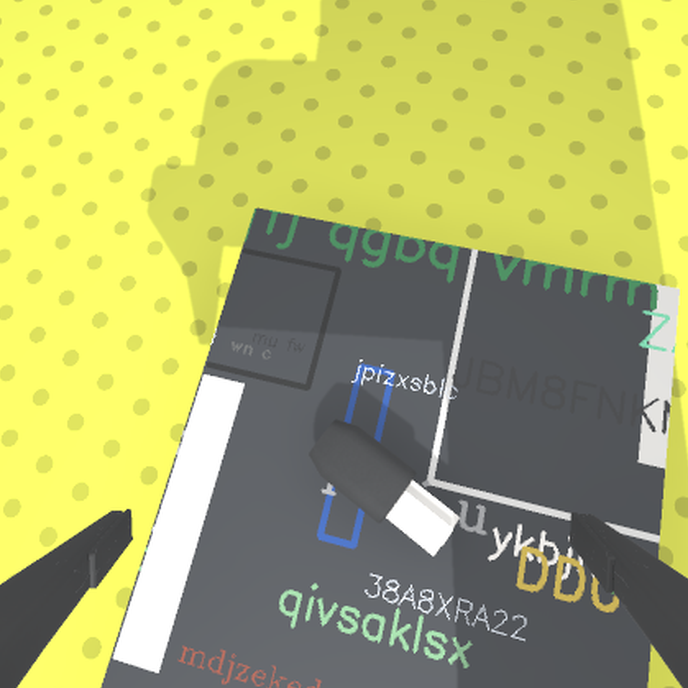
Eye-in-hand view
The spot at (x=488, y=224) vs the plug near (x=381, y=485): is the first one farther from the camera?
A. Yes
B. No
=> A
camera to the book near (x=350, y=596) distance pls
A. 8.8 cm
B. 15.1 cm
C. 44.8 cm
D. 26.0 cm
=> B
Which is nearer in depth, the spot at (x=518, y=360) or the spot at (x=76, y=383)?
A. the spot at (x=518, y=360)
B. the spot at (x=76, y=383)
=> A
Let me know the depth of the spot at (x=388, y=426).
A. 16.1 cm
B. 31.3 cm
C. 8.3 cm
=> A
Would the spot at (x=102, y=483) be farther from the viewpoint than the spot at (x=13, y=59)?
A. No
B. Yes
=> A
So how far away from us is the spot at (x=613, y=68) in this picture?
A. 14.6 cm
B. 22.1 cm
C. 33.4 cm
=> B
